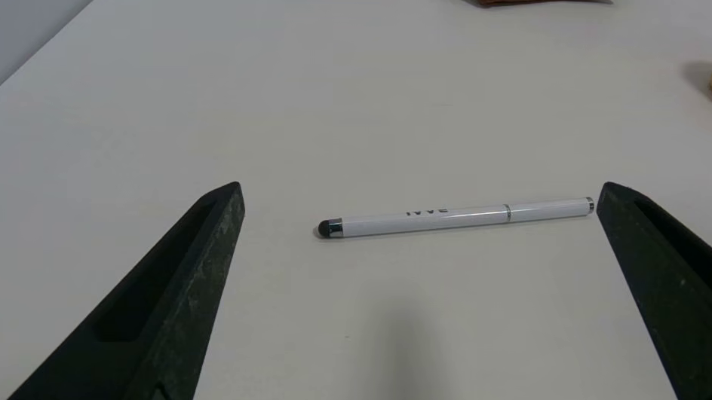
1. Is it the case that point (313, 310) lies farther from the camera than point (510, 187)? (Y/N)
N.
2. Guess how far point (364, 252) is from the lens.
226 millimetres.
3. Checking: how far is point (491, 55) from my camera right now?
364 millimetres.
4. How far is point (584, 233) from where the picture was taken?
237 millimetres.
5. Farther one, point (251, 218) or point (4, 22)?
Point (4, 22).
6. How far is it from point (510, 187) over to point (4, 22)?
334 millimetres.
